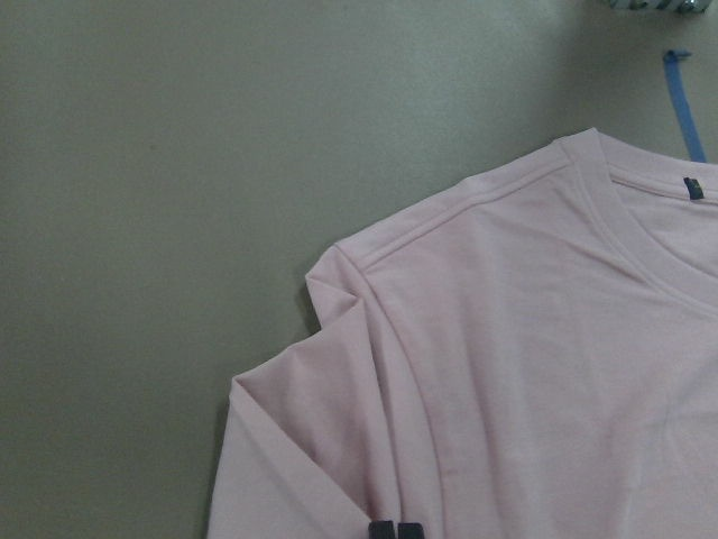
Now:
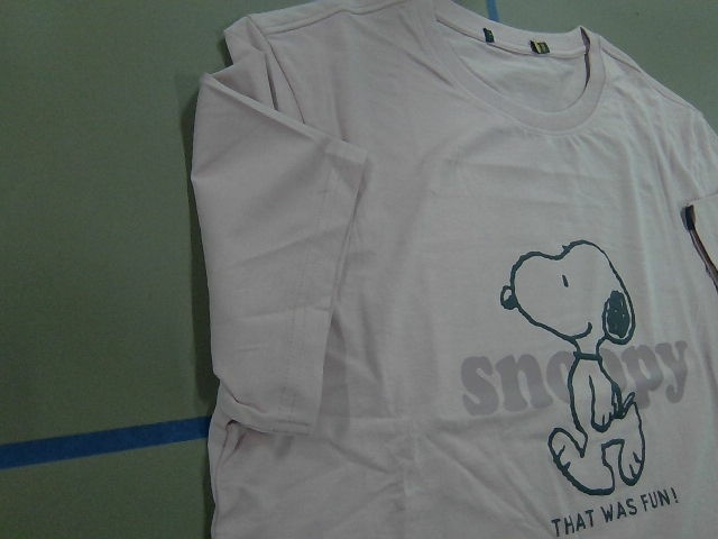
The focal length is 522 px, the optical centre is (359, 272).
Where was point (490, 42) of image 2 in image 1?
[698, 198]
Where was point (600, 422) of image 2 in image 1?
out of view
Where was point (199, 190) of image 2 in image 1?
out of view
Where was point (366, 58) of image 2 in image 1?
[510, 270]
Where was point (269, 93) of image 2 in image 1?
[372, 366]
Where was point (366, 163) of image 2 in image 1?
[520, 451]
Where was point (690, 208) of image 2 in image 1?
out of view
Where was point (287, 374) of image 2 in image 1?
out of view
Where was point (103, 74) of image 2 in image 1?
[139, 382]
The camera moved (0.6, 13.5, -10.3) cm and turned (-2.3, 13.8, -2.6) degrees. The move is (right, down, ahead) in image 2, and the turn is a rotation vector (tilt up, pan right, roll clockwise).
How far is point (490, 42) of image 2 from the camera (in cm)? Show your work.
Match in image 1: (698, 198)
Lens distortion: small
With the camera's turn undone = (698, 198) rotated by (2.3, -13.8, 2.6) degrees = (545, 197)
Parallax in y = 197 - 42 = 155 px
Pixels from centre = 197 - 272 = -75 px
Depth = (focal length * move down - pixels from centre * move ahead) / parallax = (522 * 13.5 - (-75) * (-10.3)) / 155 = (7047 - 772.5) / 155 = 6274.5 / 155 = 40.5 cm
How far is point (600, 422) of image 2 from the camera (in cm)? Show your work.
Match in image 1: out of view, so can't triangulate
Estimated depth ≈ 35.2 cm
